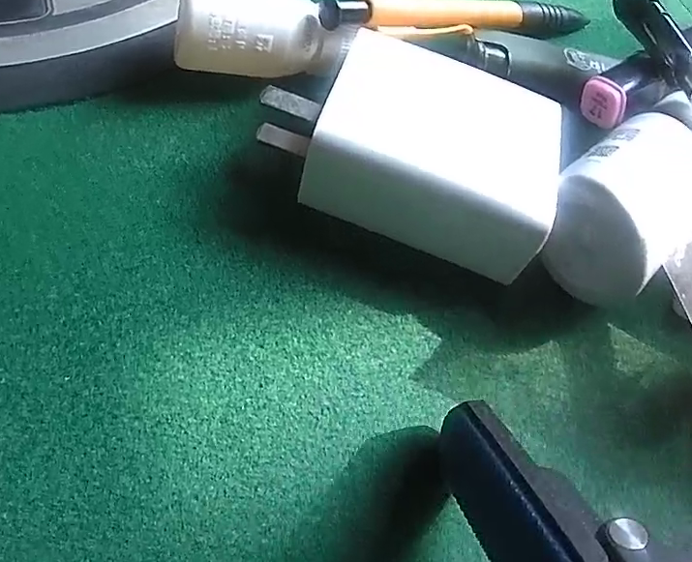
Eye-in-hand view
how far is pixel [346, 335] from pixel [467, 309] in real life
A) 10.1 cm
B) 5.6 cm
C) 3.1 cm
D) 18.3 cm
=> C
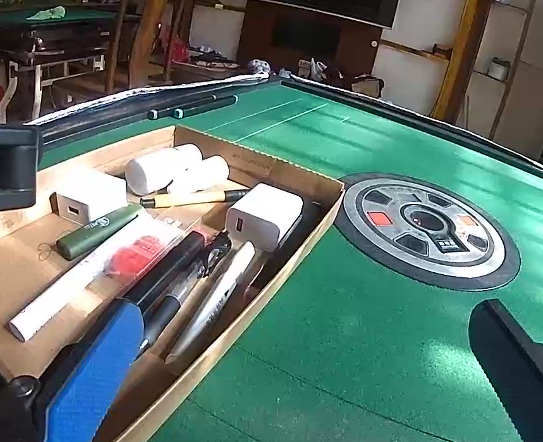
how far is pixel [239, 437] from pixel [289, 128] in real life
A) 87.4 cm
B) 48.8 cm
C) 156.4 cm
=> B
